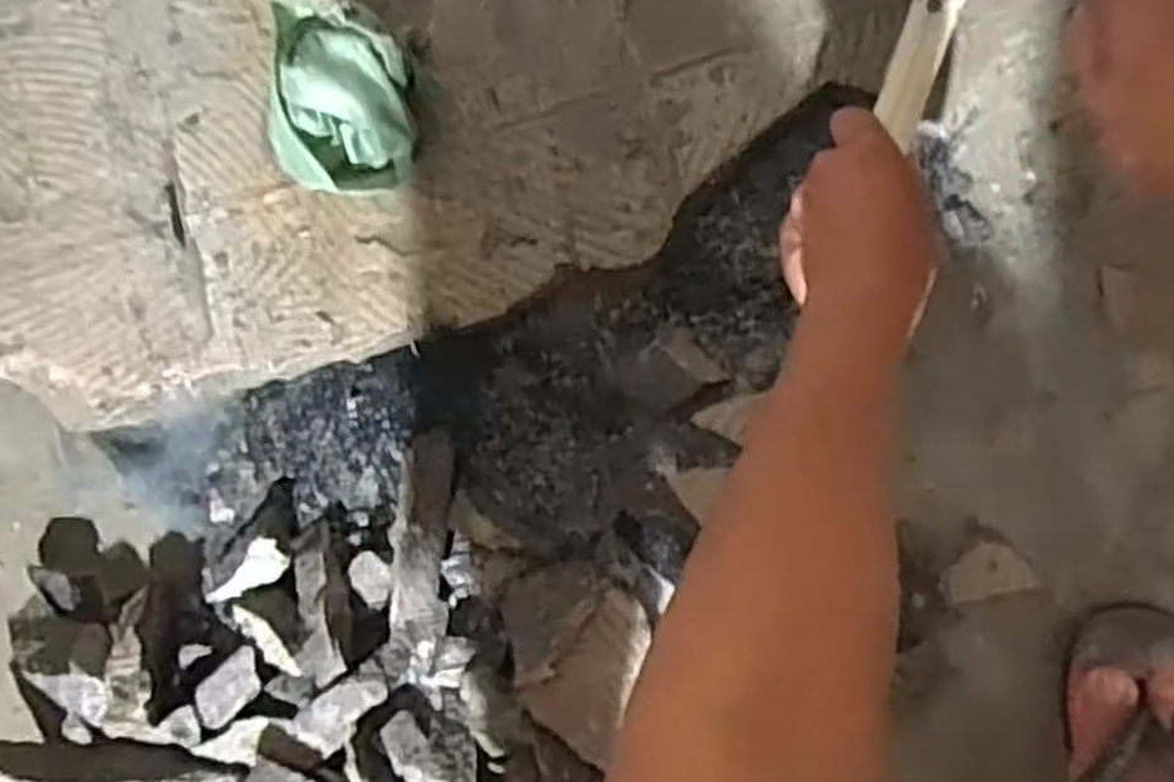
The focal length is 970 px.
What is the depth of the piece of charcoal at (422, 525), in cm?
63.1
